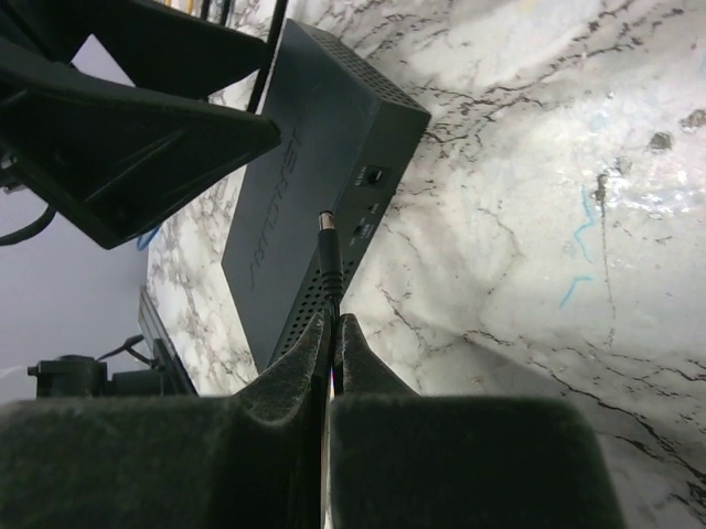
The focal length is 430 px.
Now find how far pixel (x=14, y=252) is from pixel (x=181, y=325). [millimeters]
362 millimeters.
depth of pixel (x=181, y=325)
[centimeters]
51 centimeters.
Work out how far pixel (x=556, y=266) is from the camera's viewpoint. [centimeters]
12 centimeters.
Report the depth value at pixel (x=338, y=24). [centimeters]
22 centimeters.
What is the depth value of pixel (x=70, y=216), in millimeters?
166 millimeters.
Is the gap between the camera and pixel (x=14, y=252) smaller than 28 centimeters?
No.
